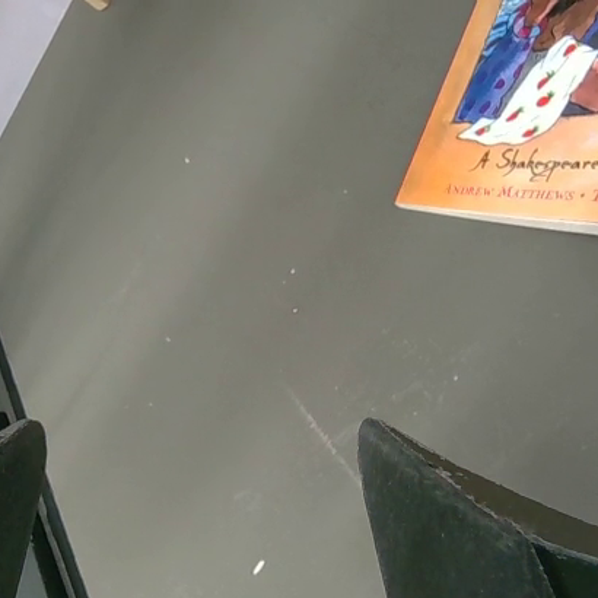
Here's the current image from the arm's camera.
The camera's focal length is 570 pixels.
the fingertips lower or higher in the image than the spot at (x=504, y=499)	higher
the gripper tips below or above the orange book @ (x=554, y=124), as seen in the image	below
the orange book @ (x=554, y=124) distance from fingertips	174 mm
